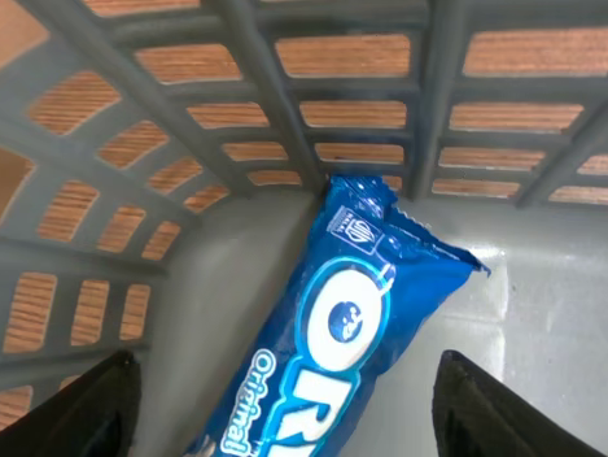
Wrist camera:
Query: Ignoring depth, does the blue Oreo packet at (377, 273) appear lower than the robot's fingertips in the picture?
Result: no
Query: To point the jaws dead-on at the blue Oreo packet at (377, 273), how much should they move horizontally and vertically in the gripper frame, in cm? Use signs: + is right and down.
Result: [+2.7, -1.0]
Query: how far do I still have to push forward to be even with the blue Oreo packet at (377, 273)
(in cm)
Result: 2.7
